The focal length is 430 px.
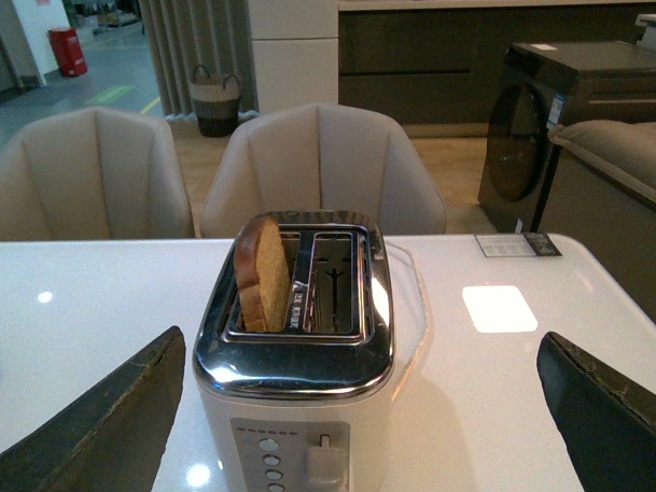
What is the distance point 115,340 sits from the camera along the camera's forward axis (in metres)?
0.577

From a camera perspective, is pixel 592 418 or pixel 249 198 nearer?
pixel 592 418

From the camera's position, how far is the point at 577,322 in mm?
599

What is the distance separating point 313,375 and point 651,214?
1.305 meters

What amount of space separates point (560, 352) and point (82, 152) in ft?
3.503

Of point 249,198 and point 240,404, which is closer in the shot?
point 240,404

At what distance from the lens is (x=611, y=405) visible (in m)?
0.077

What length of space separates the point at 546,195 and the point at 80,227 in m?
1.643

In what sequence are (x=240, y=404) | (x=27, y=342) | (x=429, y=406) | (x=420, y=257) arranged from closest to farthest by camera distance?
(x=240, y=404), (x=429, y=406), (x=27, y=342), (x=420, y=257)

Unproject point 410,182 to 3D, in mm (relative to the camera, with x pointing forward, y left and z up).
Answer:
(875, -168, 129)

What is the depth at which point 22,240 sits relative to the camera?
2.967 feet

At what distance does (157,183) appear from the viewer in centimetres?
90.7

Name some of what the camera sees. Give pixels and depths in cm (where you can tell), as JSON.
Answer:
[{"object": "bread", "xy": [260, 275], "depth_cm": 34.0}, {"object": "dark appliance", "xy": [530, 130]}, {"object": "toaster", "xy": [294, 384], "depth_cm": 28.1}]

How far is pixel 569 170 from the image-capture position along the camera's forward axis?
1.568 m

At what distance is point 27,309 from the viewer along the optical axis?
2.064 feet

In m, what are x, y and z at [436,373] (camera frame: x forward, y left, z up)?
(0.522, -0.133, -0.155)

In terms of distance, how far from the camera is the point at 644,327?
592 mm

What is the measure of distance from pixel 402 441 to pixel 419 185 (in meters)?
0.543
